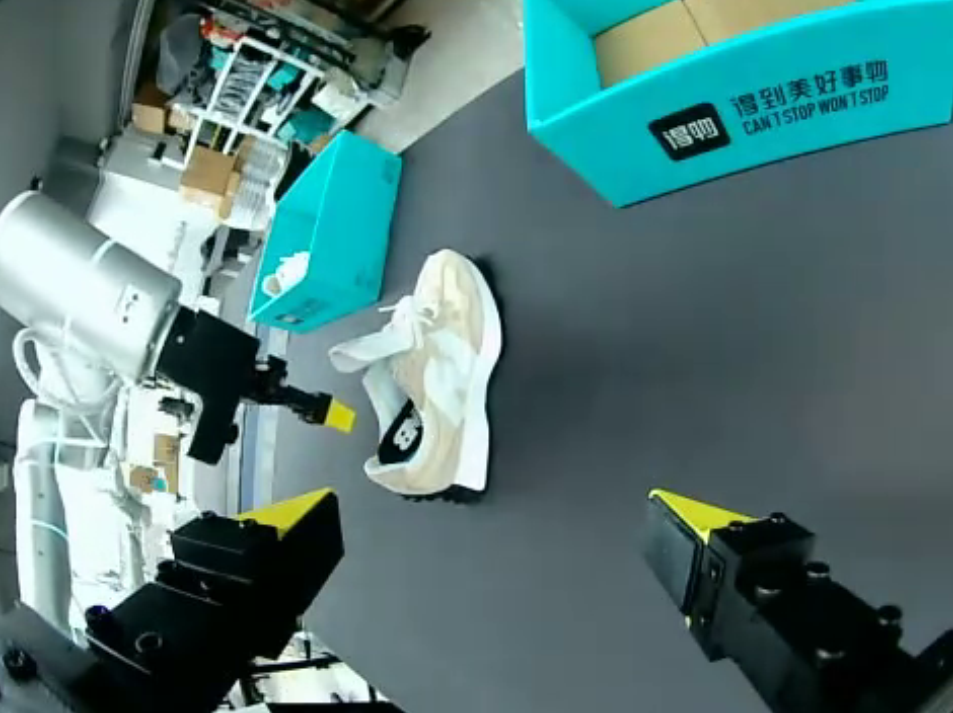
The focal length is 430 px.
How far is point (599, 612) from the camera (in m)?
0.32
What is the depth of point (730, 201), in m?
0.32
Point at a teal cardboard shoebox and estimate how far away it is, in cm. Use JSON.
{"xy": [657, 86], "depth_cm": 24.1}
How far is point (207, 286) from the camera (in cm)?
391.3
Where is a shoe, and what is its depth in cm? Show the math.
Position in the image: (432, 359)
Endpoints: (403, 298), (461, 486)
Apparent size = √((461 - 403)² + (486 - 298)²) = 197 px
True size ≈ 21.3 cm
Depth = focal length × true size / apparent size = 430 × 21.3 / 197 = 46.5 cm
